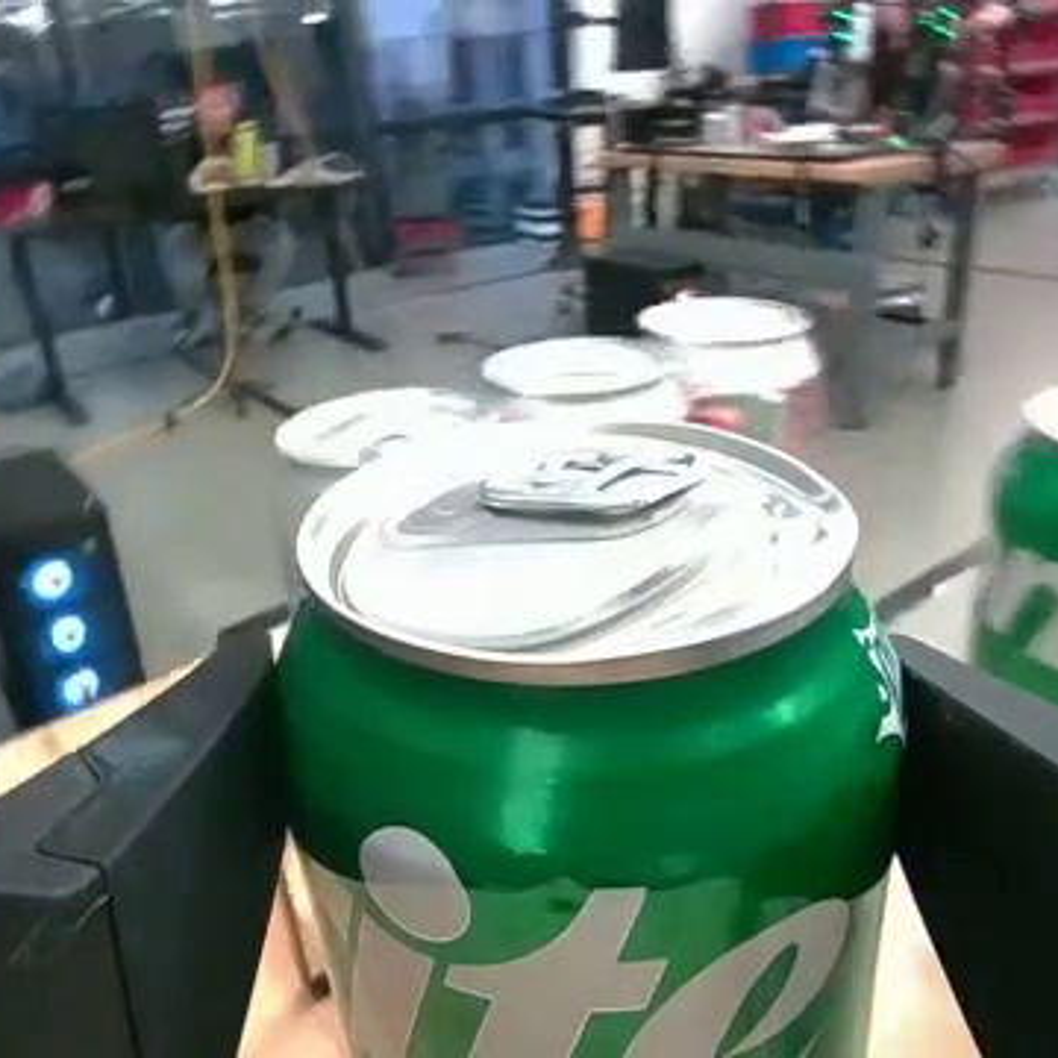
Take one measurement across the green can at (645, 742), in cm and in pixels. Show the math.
Real size ≈ 5.5 cm
Edges: (289, 742), (900, 742)
Size in pixels = 900 - 289 = 611 px
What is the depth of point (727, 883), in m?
0.076
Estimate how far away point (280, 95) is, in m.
4.241
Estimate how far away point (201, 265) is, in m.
3.889
